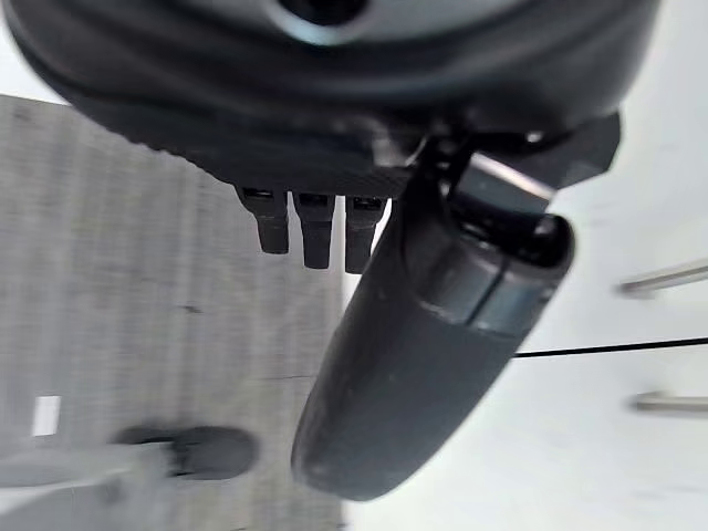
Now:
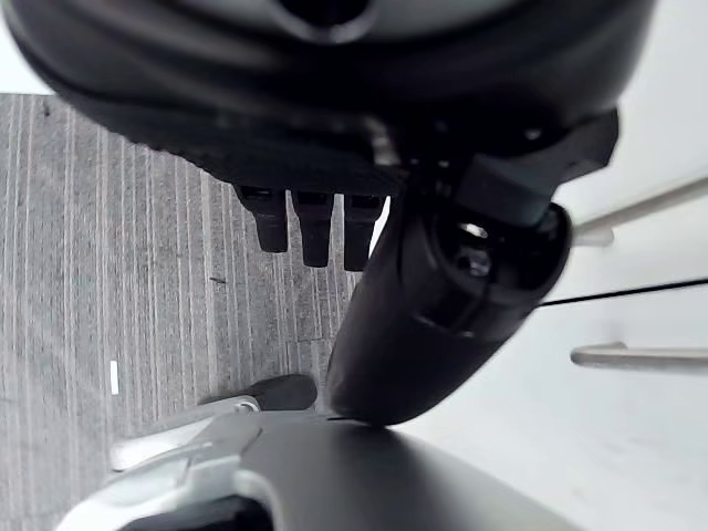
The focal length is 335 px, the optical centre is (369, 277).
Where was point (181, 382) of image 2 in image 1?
[126, 423]
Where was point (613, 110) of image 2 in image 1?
on the gripper
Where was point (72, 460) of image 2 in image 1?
out of view
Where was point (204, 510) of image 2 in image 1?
out of view
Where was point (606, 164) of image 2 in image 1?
on the gripper
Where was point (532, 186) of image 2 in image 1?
on the gripper
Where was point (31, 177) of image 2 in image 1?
out of view
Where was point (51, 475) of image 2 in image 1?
out of view
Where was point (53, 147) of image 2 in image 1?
[22, 151]
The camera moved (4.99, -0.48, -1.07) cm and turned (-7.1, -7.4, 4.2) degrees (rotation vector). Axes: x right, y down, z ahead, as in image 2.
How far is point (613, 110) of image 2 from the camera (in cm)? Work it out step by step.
Match in image 1: it moves with the camera, so can't triangulate
Depth by eye ~ 5.3 cm
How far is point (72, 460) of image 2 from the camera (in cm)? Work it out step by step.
Match in image 1: out of view, so can't triangulate
Depth by eye ~ 53.7 cm
